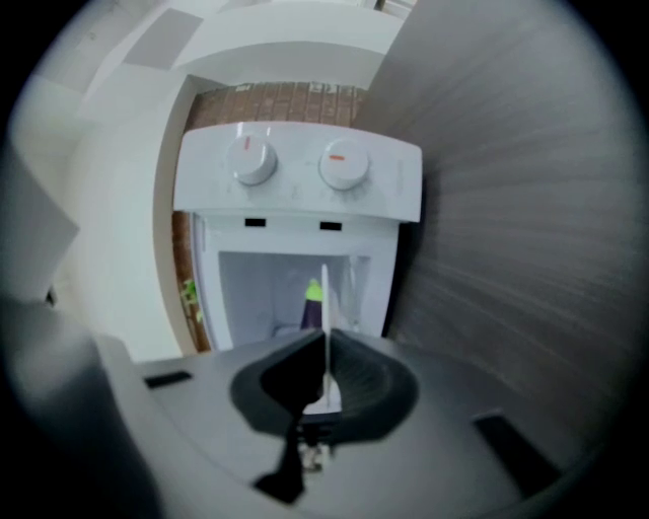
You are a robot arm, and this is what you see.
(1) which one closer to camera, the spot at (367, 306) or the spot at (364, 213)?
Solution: The spot at (364, 213)
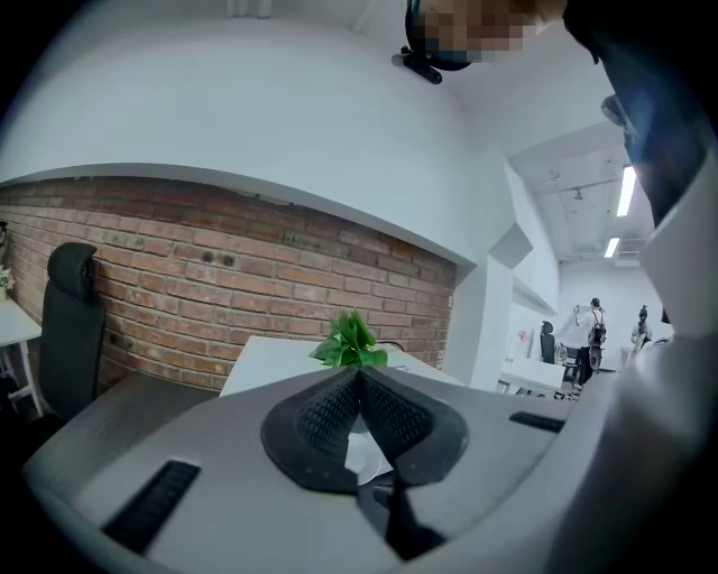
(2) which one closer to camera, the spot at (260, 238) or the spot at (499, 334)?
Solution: The spot at (260, 238)
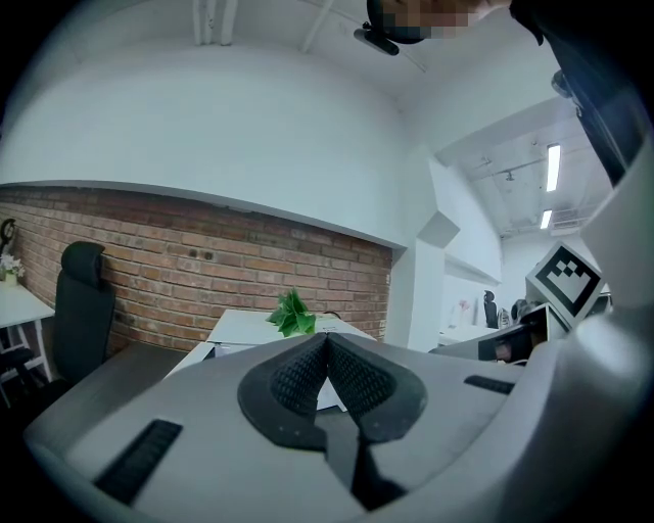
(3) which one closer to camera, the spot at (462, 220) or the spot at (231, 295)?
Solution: The spot at (231, 295)
